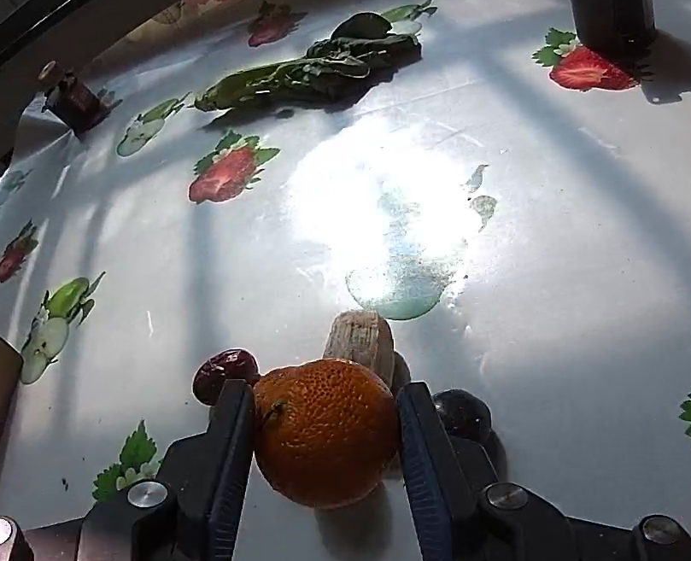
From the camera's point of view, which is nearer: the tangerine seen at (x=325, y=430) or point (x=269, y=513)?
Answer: The tangerine seen at (x=325, y=430)
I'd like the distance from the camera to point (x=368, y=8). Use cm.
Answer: 46.6 cm
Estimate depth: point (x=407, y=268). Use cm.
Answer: 24.7 cm
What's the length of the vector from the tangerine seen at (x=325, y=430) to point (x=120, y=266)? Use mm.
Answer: 290 mm
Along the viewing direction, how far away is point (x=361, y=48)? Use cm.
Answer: 37.4 cm
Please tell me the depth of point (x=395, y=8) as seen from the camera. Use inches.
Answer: 17.4 in
